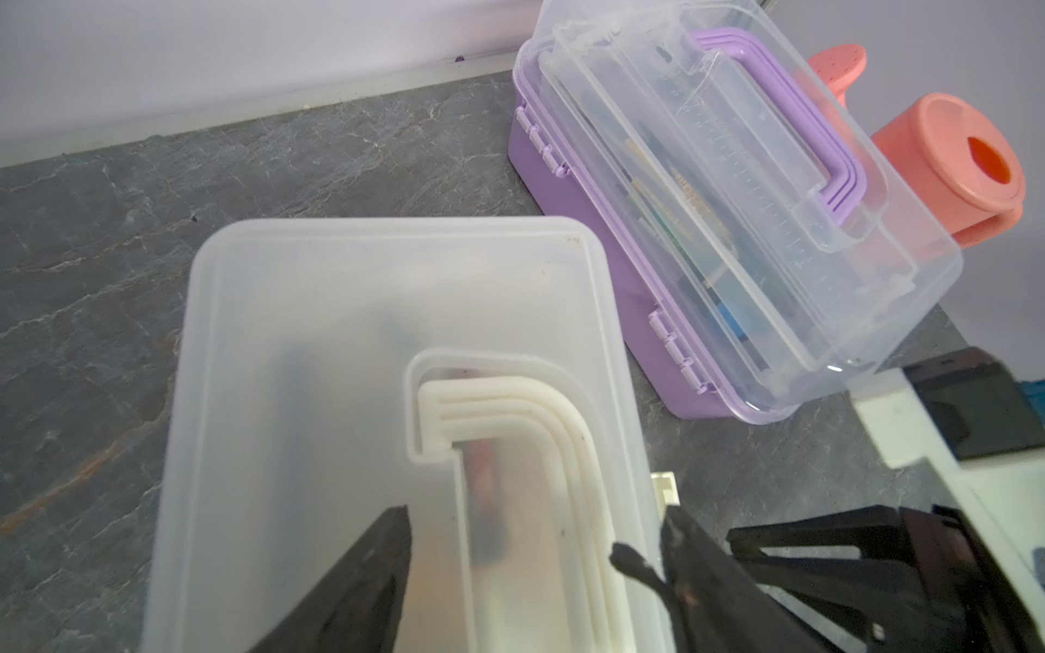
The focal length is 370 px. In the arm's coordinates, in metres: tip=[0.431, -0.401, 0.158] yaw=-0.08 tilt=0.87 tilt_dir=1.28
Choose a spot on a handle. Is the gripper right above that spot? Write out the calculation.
Handle: at (509, 406)
Spot straight below the gripper: (469, 497)
Offset right in the picture ≈ -0.003 m
Offset up in the picture ≈ 0.032 m
Picture right, in the arm's axes = (cos(yaw), sin(yaw)) = (cos(-0.08), sin(-0.08)) = (0.997, -0.080)
Picture up, in the arm's axes = (-sin(yaw), cos(yaw)) = (0.080, 0.997)
Move = offset right * picture right + offset up * picture up = -0.003 * (0.997, -0.080) + 0.032 * (0.080, 0.997) = (0.000, 0.032) m
Target = tip + move = (0.431, -0.401) + (0.000, 0.032) = (0.431, -0.369) m
Distance to move = sqrt(0.000^2 + 0.032^2) = 0.032 m
Lined up (within 0.02 m)? 0.032 >= 0.02, so no
